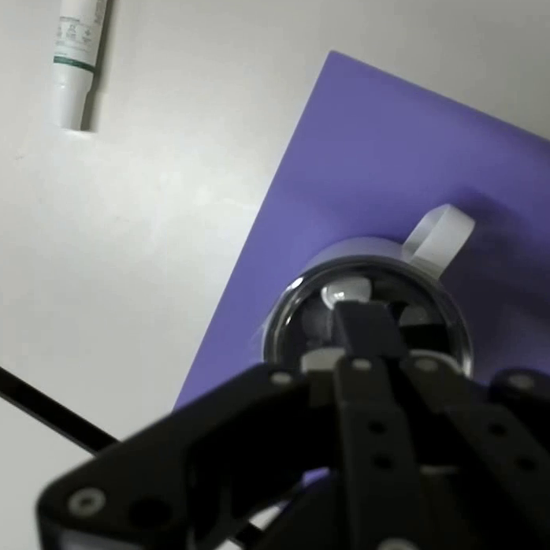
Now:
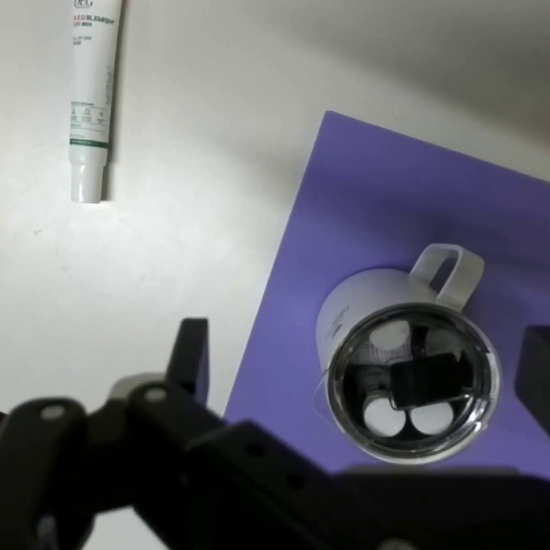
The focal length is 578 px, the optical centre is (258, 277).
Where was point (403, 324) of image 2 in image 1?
[364, 282]
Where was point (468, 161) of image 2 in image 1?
[489, 120]
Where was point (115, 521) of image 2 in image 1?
hidden
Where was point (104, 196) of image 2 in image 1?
[86, 125]
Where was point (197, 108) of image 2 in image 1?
[192, 37]
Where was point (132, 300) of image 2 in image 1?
[104, 241]
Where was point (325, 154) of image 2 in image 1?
[325, 99]
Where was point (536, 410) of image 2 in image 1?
on the gripper
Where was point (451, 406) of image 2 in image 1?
hidden
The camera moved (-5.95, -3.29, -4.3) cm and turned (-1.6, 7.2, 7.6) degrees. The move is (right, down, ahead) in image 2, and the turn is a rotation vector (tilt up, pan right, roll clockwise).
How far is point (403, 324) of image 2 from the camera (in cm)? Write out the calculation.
In image 1: (364, 282)
Lens distortion: small
Corrected for the turn = (364, 282) rotated by (1.6, -7.2, -7.6) degrees = (289, 257)
Disparity in x = 289 − 403 = -114 px
Pixels from centre = 289 − 258 = 31 px
Depth = (focal length × move right − pixels from centre × move ahead) / disparity = (578 × (-5.95) − 31 × (-4.3)) / (-114) = (-3439.1 − (-133.3)) / (-114) = -3305.8 / (-114) = 29.0 cm
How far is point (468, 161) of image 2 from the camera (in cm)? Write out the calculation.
In image 1: (489, 120)
Lens distortion: small
Corrected for the turn = (489, 120) rotated by (1.6, -7.2, -7.6) degrees = (387, 85)
Disparity in x = 387 − 468 = -81 px
Pixels from centre = 387 − 258 = 129 px
Depth = (focal length × move right − pixels from centre × move ahead) / disparity = (578 × (-5.95) − 129 × (-4.3)) / (-81) = (-3439.1 − (-554.7)) / (-81) = -2884.4 / (-81) = 35.6 cm
